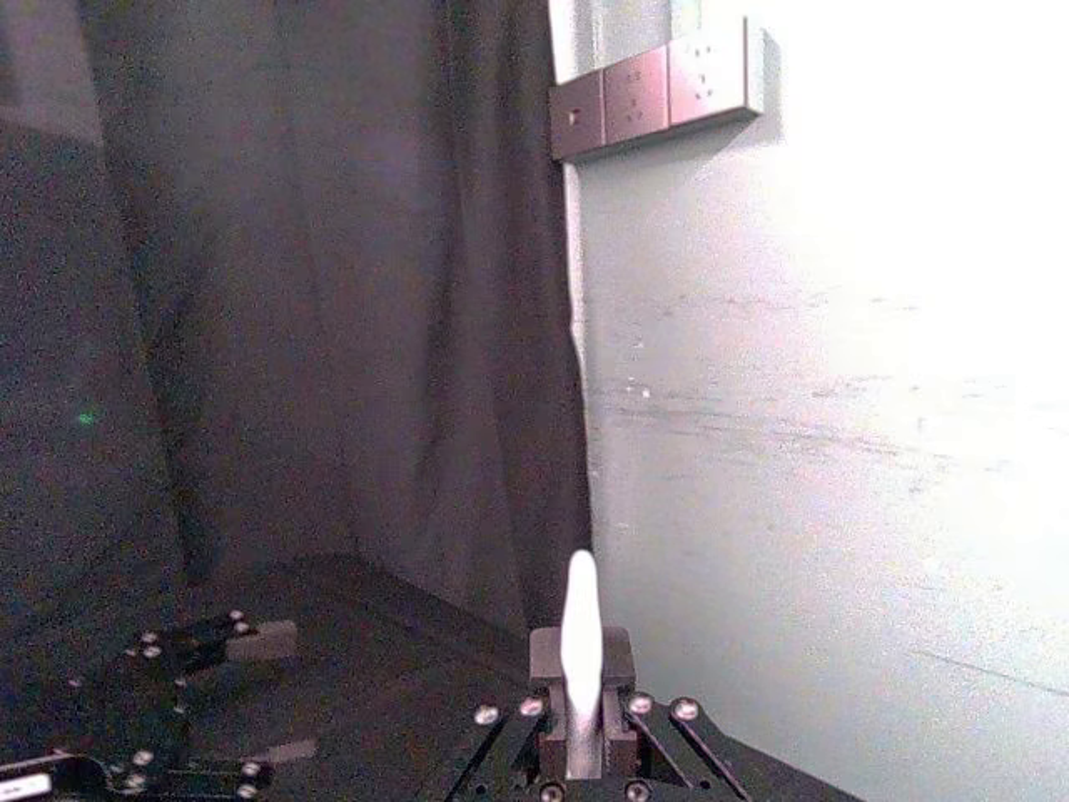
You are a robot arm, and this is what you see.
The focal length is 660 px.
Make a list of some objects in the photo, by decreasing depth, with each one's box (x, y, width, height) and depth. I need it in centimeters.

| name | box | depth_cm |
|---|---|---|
| black curtain | [82, 0, 508, 630] | 75.8 |
| white wall socket | [603, 47, 65, 97] | 72.1 |
| white wall socket | [668, 17, 97, 108] | 65.4 |

